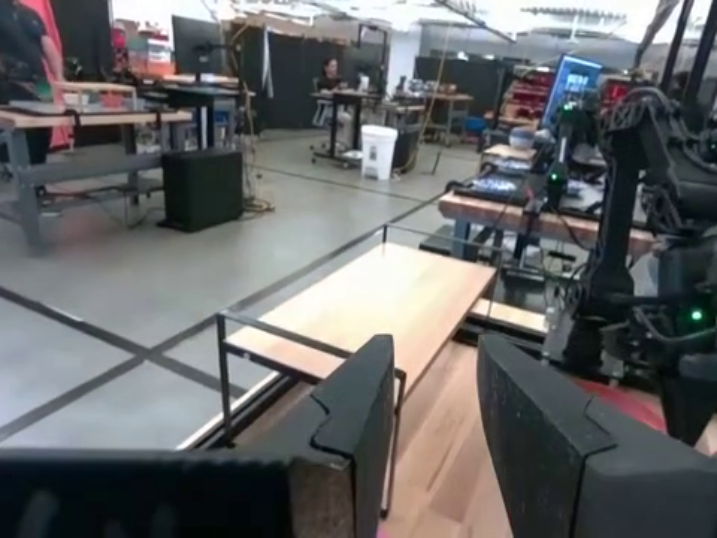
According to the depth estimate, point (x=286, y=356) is 0.49m from the camera.
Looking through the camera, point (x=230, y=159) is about 3.91m away.
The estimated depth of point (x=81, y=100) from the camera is 3.20m.
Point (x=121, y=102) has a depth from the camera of 3.42m.
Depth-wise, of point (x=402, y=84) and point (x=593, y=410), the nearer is point (x=593, y=410).
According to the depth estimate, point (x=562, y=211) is 1.76m from the camera.
